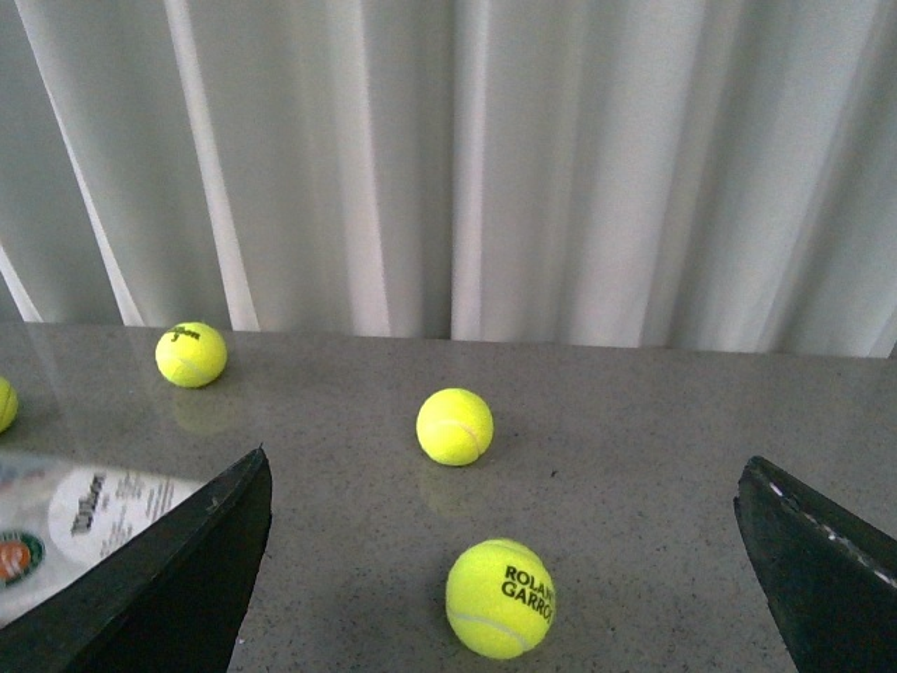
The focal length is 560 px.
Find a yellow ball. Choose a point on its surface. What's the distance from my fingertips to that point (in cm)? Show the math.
Where the fingertips would meet: at (493, 468), depth ≈ 10.0 cm
Yellow ball: at (499, 589), depth ≈ 32.2 cm
Forward = object depth - fingertip depth = 32.2 - 10.0 = 22.2 cm
Right of the fingertips ≈ 2.1 cm
Down from the fingertips ≈ 12.0 cm
Straight-line distance = √(forward² + right² + down²) = √(22.2² + 2.1² + 12.0²) = 25.3 cm
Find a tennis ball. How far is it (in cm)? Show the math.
Pixel: (456, 428)
Edge pixels: (416, 426), (492, 426)
Size in the image = 492 - 416 = 76 px
Actual size ≈ 6.5 cm
Distance = focal length × actual size / size in the image = 560 × 6.5 / 76 = 47.9 cm
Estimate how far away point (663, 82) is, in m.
0.527
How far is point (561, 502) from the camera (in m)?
0.462
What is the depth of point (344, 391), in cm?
59.4
